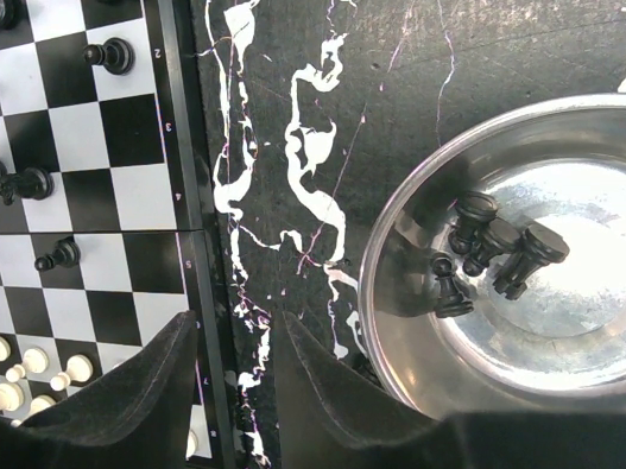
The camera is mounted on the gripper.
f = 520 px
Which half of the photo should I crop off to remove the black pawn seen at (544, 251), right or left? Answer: Right
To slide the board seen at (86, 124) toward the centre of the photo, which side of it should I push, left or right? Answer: Left
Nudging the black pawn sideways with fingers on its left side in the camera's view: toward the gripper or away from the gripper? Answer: Away from the gripper
